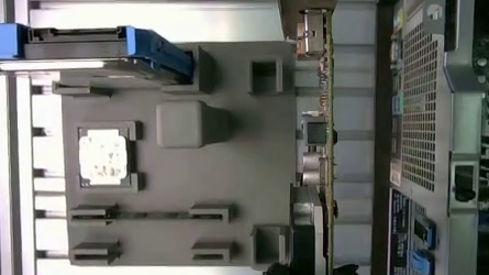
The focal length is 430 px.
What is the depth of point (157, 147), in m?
0.41
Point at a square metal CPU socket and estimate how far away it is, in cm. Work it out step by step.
Pixel: (106, 143)
Edges: (109, 122), (109, 189)
Size in the image = 189 - 122 = 67 px
Physical size ~ 6.2 cm
Distance from the camera = focal length * physical size / size in the image = 430 * 6.2 / 67 = 39.8 cm
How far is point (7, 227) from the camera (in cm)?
41.9
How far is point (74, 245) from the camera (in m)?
0.41
